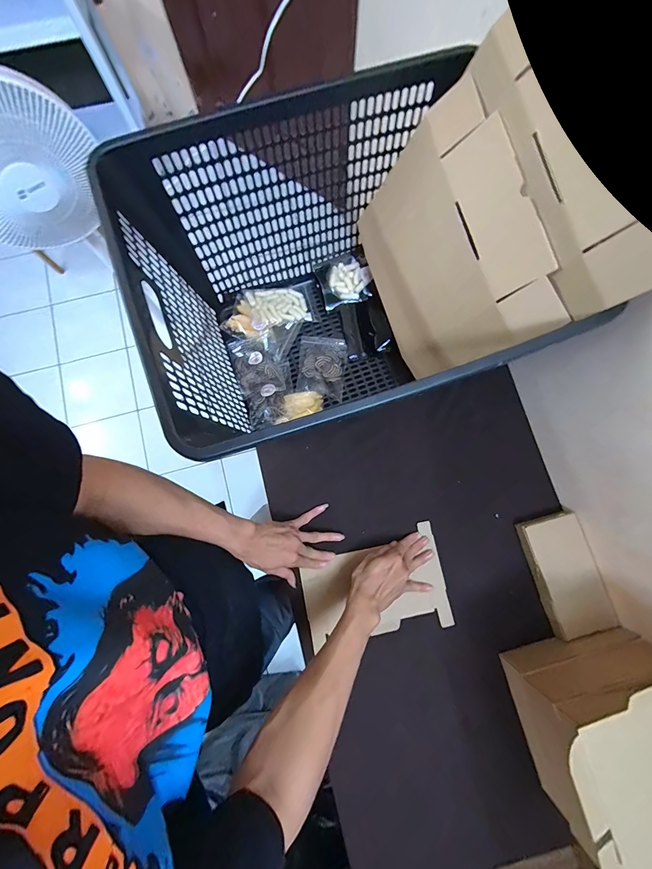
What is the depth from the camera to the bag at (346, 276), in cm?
69.4
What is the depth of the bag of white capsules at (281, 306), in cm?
69.0
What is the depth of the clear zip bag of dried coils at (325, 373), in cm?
66.6
